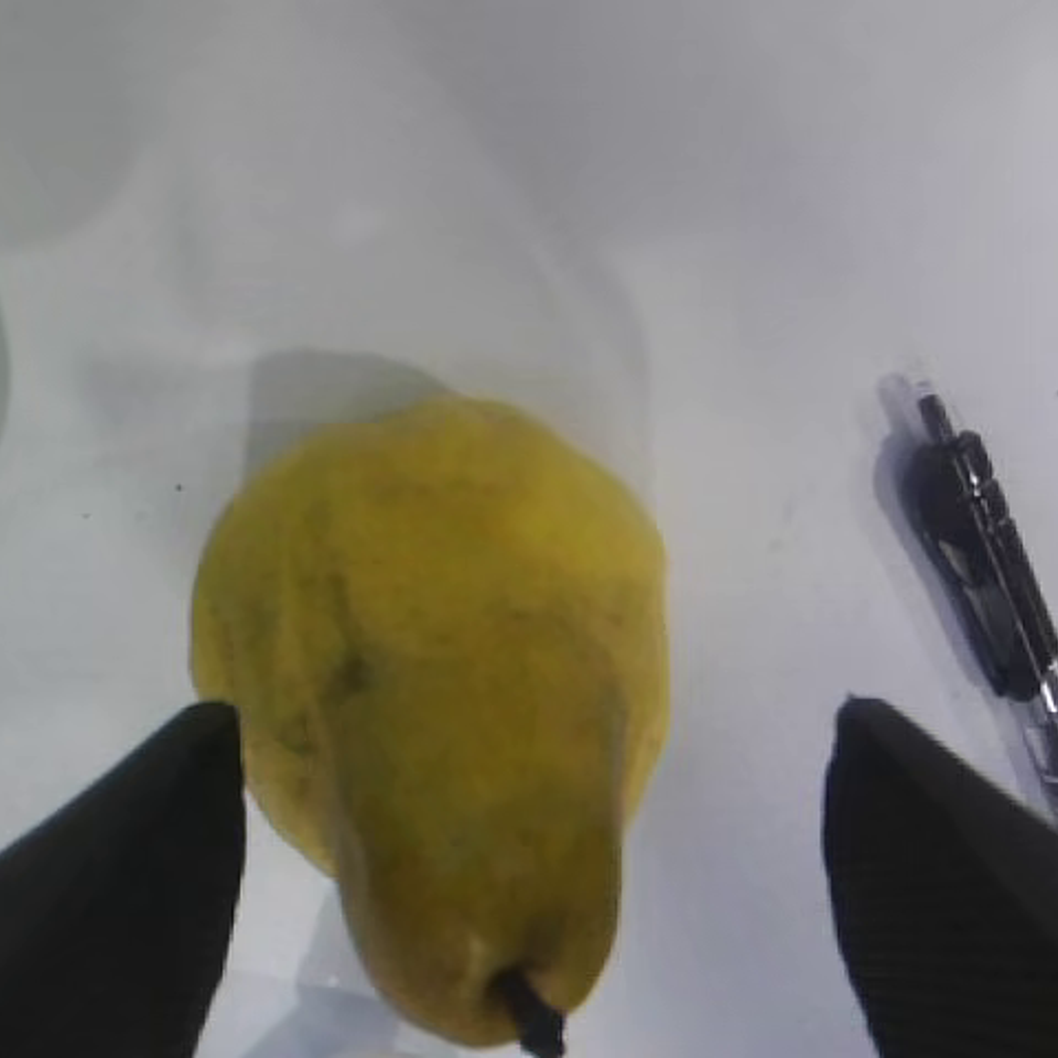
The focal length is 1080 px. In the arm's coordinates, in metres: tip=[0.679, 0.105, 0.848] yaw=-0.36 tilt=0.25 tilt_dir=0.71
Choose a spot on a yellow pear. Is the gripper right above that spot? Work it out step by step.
Yellow pear: at (430, 633)
Spot straight below the gripper: (537, 779)
Error right in the picture ≈ -0.011 m
Error up in the picture ≈ 0.015 m
Picture right, in the arm's axes = (cos(yaw), sin(yaw)) = (cos(-0.36), sin(-0.36)) = (0.936, -0.352)
Picture up, in the arm's axes = (-sin(yaw), cos(yaw)) = (0.352, 0.936)
Move = error right × picture right + error up × picture up = -0.011 × (0.936, -0.352) + 0.015 × (0.352, 0.936) = (-0.005, 0.018) m
Target = tip + move = (0.679, 0.105) + (-0.005, 0.018) = (0.674, 0.123) m
Length of the move = √((-0.005)² + 0.018²) = 0.019 m
Lined up (within 0.02 m)? 0.019 < 0.02, so yes
